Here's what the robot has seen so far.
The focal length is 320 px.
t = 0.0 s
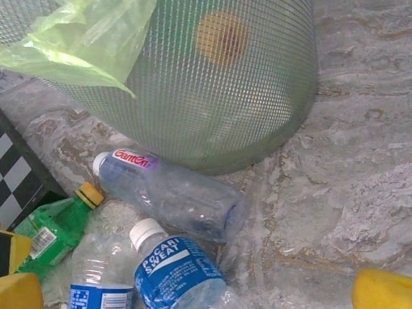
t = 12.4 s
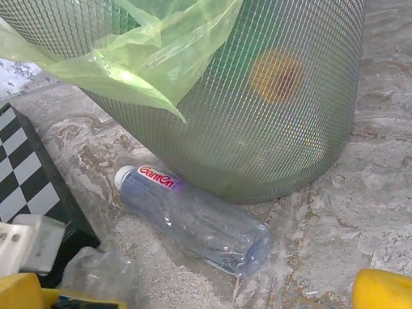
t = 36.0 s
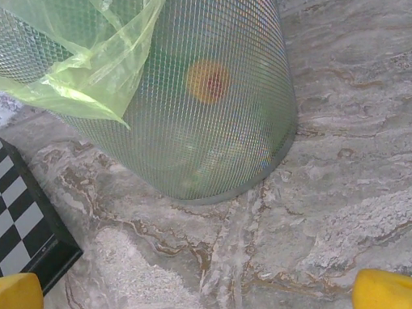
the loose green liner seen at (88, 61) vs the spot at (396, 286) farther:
the loose green liner seen at (88, 61)
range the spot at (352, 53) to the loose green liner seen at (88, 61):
334 mm
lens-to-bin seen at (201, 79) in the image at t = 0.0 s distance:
200 mm
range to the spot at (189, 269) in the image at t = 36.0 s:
318 mm
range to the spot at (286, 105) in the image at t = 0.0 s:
274 mm
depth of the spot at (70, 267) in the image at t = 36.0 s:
383 mm
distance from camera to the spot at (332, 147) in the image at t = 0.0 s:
291 mm
